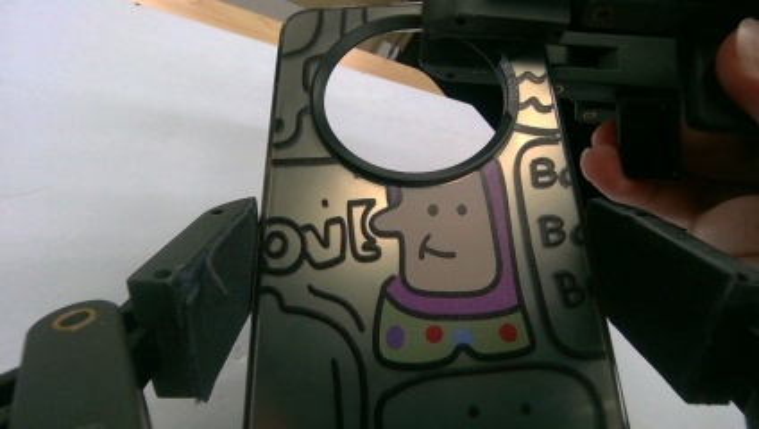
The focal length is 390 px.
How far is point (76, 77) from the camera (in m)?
0.191
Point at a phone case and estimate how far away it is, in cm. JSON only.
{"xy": [430, 328], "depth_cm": 8.2}
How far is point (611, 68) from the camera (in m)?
0.130
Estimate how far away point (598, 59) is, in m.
0.133
